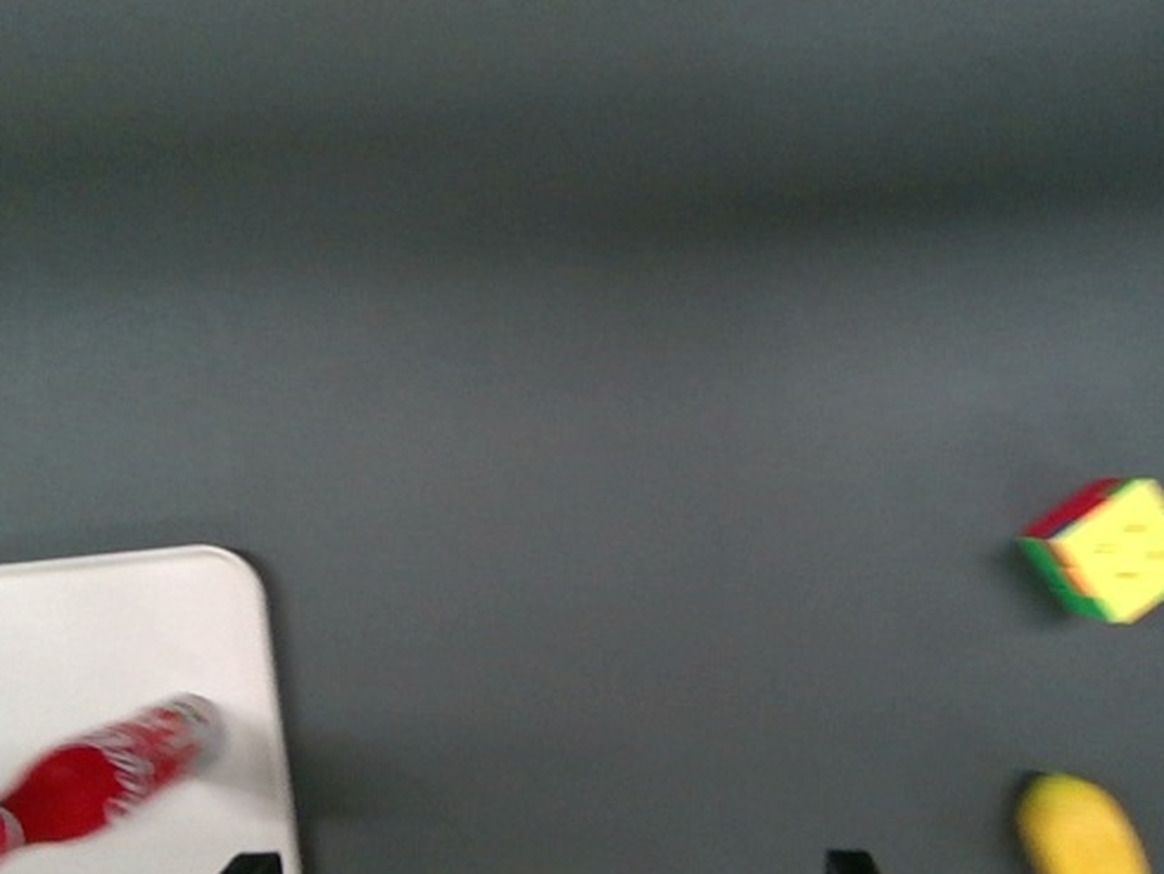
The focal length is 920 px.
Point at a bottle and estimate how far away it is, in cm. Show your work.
Location: (98, 777)
Opposite edges: (55, 749), (95, 830)
Apparent span = √((95 − 55)² + (830 − 749)²) = 90 px
True span ≈ 4.4 cm
Distance from the camera = focal length × true span / apparent span = 920 × 4.4 / 90 = 45.0 cm
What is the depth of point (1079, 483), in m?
0.525
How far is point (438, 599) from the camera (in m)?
0.555
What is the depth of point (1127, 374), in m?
0.520
